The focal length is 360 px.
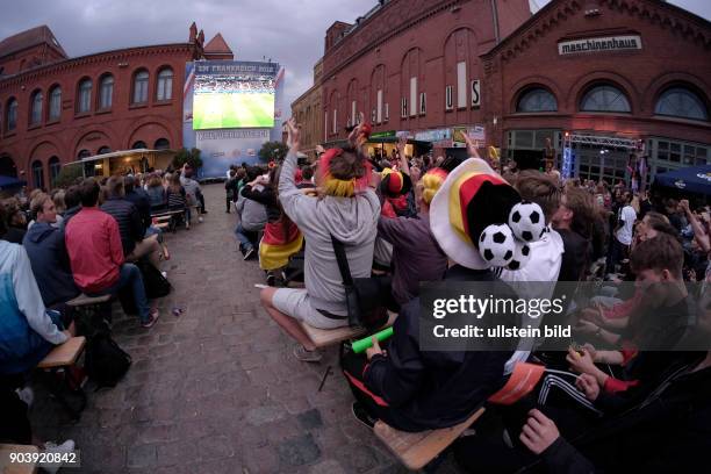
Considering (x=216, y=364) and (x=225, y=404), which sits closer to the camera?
(x=225, y=404)

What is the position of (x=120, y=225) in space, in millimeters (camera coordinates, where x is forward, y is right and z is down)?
(4695, -3085, -145)

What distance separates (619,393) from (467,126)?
2417cm

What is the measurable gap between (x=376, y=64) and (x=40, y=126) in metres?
31.3

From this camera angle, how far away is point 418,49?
28797 mm

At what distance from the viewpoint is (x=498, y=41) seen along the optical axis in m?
22.9

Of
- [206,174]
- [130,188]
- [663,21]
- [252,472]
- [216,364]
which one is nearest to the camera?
[252,472]

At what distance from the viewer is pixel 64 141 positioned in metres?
31.6

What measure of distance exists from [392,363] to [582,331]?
221cm

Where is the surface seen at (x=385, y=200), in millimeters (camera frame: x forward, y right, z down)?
(4227, 350, -432)

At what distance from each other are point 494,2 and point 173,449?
2809 centimetres

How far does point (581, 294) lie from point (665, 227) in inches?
38.6

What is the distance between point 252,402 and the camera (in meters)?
2.97

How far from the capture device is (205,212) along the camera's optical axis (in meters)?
12.3

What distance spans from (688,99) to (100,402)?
74.1ft

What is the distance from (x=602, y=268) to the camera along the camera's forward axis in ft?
20.3

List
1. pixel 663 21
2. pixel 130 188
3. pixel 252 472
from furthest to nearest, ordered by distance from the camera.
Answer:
1. pixel 663 21
2. pixel 130 188
3. pixel 252 472

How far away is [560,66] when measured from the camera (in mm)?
19000

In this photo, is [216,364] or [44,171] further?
[44,171]

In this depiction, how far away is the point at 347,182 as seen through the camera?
2564 mm

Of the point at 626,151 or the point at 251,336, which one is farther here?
the point at 626,151

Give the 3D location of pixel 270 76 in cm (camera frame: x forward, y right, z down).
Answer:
(2992, -714, -1345)

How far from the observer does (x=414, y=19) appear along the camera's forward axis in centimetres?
2880
